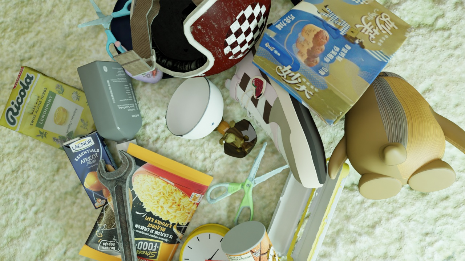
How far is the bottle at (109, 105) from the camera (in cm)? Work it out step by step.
Opposite edges: (97, 60), (126, 150)
True span across the view ≈ 16.9 cm
Span in pixels = √((126 - 97)² + (150 - 60)²) = 95 px
Focal length ≈ 330 px
Distance = focal length × true span / span in pixels = 330 × 16.9 / 95 = 58.7 cm
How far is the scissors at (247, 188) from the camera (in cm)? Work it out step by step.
Opposite edges: (206, 200), (266, 144)
True span across the view ≈ 14.9 cm
Span in pixels = √((266 - 206)² + (200 - 144)²) = 82 px
Distance = focal length × true span / span in pixels = 330 × 14.9 / 82 = 60.0 cm
